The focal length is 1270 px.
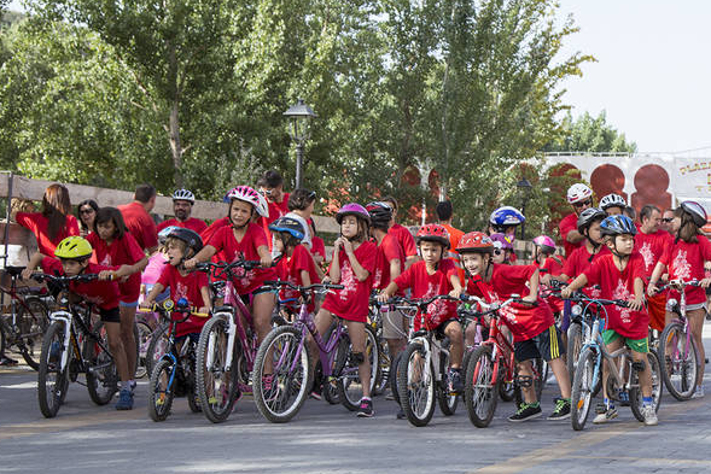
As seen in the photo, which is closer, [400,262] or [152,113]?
[400,262]

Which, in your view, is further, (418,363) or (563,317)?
(563,317)

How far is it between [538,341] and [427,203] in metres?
20.2

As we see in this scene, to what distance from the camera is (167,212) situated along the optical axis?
1571 cm

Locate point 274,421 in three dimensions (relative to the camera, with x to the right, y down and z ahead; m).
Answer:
(-0.62, 1.43, 9.82)

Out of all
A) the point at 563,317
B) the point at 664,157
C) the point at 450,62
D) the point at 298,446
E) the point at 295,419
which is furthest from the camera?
the point at 664,157

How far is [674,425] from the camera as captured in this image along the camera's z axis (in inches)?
404

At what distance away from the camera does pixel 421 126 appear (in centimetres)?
3010

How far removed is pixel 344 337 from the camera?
10.8 m

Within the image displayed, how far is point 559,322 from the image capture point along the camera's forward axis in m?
13.5

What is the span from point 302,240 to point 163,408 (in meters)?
2.29

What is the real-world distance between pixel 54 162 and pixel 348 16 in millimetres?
15667

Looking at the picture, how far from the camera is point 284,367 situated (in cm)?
983

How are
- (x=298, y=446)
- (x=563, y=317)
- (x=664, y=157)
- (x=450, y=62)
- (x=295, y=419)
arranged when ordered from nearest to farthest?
(x=298, y=446) → (x=295, y=419) → (x=563, y=317) → (x=450, y=62) → (x=664, y=157)

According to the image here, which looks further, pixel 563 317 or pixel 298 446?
pixel 563 317

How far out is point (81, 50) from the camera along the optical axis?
3413 centimetres

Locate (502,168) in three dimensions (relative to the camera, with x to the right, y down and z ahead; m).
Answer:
(3.53, -1.65, 30.51)

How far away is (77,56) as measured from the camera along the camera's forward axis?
34.8 meters

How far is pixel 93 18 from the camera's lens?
31938 millimetres

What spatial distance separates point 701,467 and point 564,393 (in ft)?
8.77

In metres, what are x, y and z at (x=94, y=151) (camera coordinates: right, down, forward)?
(-6.89, -2.26, 33.66)

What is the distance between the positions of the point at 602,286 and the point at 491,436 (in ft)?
5.68

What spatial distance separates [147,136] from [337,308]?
22.6 meters
